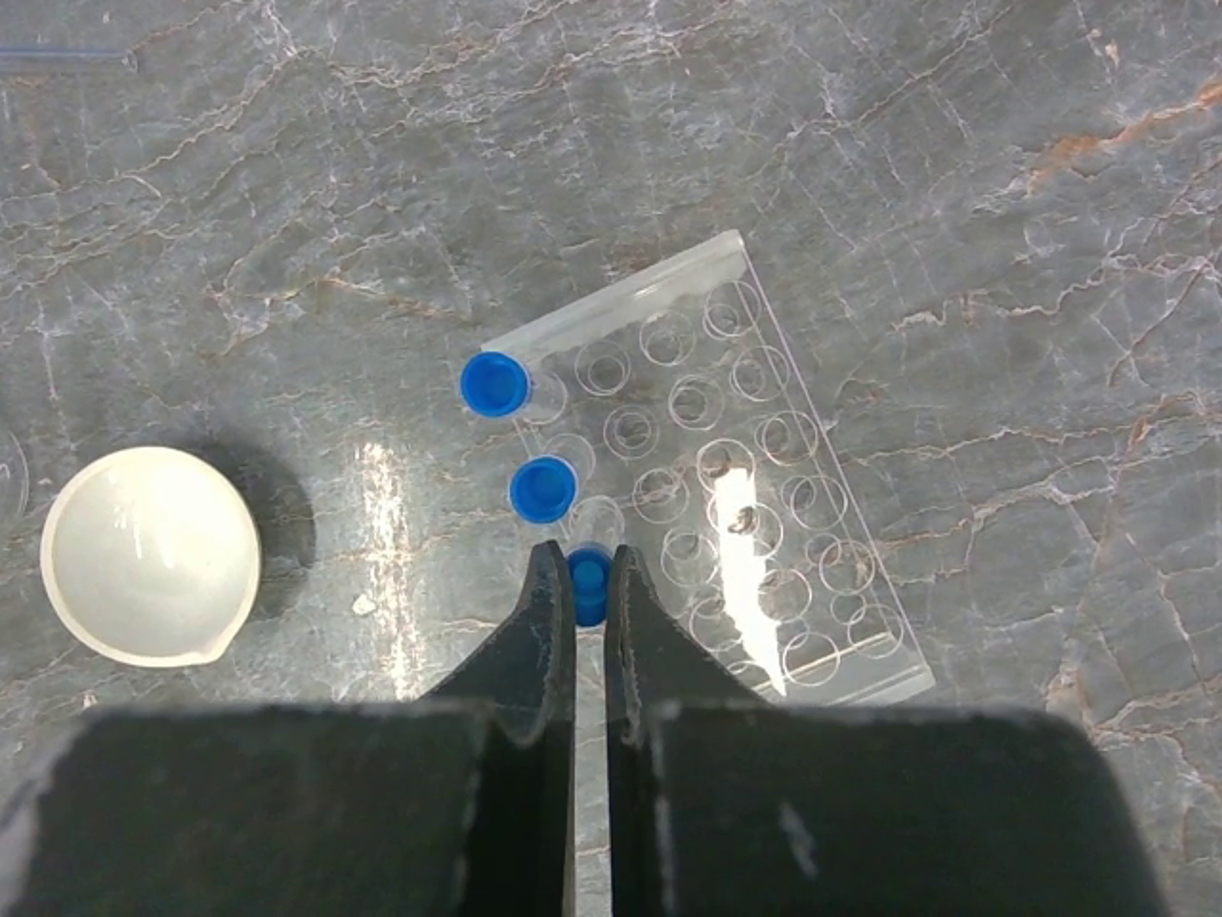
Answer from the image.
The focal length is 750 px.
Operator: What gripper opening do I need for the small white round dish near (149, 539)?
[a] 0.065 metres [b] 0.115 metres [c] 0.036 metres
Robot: a
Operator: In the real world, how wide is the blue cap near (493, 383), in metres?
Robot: 0.013 metres.
